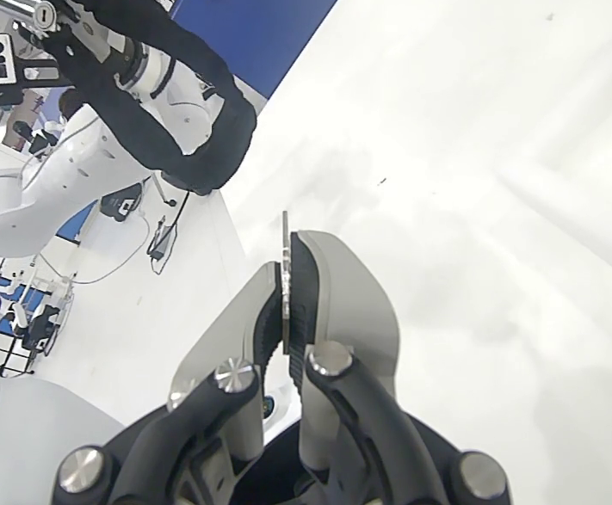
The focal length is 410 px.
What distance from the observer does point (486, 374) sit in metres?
0.276

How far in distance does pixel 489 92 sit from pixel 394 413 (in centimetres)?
39.7

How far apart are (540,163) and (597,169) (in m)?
0.039

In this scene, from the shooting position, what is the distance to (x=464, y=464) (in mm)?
70

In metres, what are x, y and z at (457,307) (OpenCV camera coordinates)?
(0.115, 0.041, 0.315)

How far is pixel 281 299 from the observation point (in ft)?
0.369

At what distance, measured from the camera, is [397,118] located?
480 millimetres

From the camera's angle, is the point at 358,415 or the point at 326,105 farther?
the point at 326,105

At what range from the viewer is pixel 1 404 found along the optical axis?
0.376m

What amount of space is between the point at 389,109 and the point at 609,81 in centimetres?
25.5

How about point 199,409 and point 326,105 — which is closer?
point 199,409

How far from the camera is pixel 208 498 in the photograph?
0.251ft

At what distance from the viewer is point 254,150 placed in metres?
0.729

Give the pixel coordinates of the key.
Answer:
[286,247]

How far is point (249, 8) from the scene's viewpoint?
1.250 metres

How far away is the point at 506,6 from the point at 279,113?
38.7 cm

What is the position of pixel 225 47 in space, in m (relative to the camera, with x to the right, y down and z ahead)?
(-0.240, -0.641, 1.286)

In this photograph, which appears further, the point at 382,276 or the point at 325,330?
the point at 382,276
